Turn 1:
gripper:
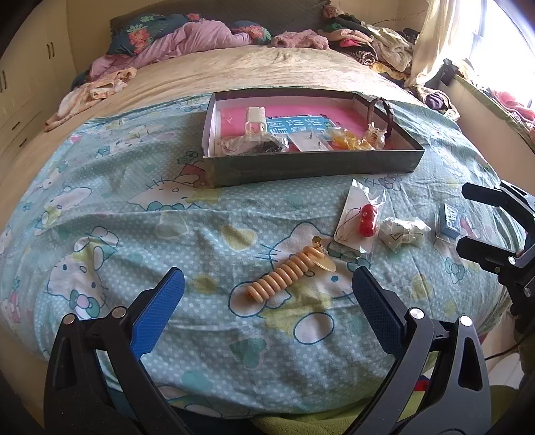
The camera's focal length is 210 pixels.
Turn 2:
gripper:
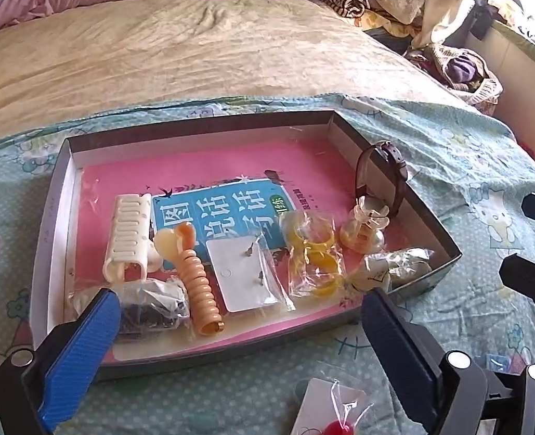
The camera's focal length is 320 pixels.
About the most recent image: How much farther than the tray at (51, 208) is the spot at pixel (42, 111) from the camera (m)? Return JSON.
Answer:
{"result_m": 0.145}
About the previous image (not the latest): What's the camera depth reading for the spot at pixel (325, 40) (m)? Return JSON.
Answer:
{"result_m": 1.046}
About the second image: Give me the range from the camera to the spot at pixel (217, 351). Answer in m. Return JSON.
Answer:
{"result_m": 0.155}
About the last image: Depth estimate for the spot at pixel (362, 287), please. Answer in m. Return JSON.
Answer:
{"result_m": 0.226}
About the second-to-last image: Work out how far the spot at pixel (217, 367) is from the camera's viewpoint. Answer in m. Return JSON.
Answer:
{"result_m": 0.122}
